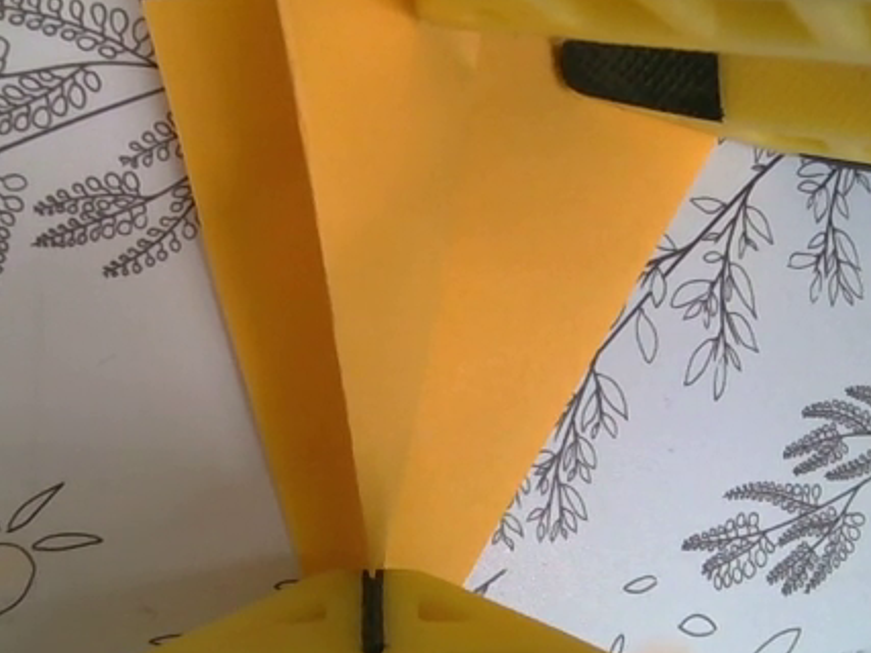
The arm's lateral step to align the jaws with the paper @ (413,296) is 0.5 cm right.
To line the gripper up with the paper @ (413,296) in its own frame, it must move 3.1 cm up.
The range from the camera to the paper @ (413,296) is 9.8 cm.
